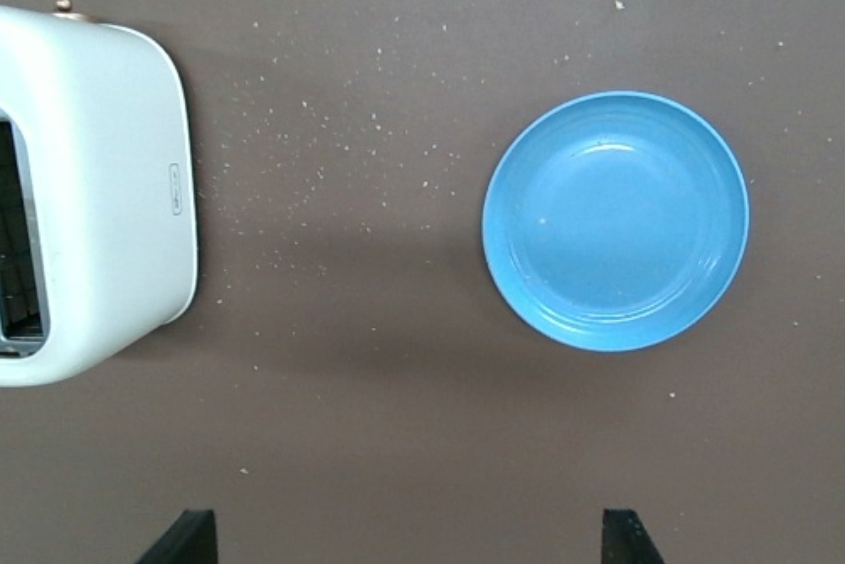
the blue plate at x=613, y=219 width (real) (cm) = 19.7
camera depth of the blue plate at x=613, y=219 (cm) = 50.5
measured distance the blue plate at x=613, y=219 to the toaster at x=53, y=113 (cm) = 37.8
